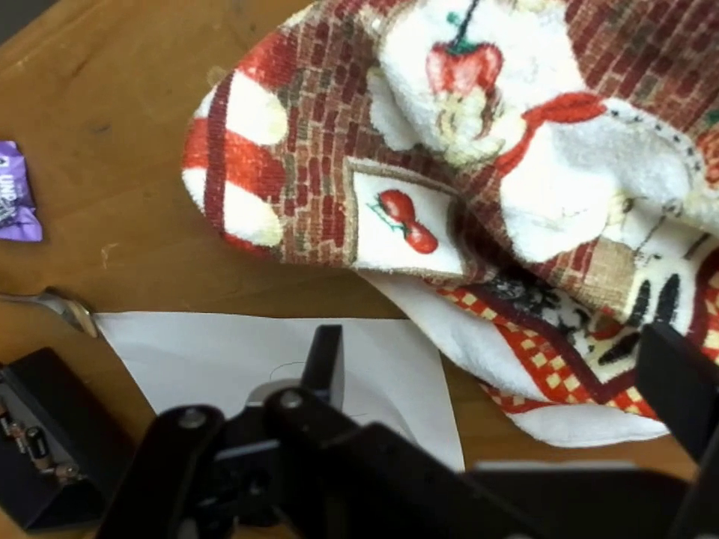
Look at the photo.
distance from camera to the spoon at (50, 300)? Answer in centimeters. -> 43.8 cm
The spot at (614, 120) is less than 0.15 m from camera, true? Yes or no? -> No
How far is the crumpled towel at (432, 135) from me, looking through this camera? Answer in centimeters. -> 20.4 cm
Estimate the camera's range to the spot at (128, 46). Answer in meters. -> 0.291 m
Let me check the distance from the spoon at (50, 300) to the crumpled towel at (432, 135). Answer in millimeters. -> 361 mm
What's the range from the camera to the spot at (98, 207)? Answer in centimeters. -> 37.2 cm
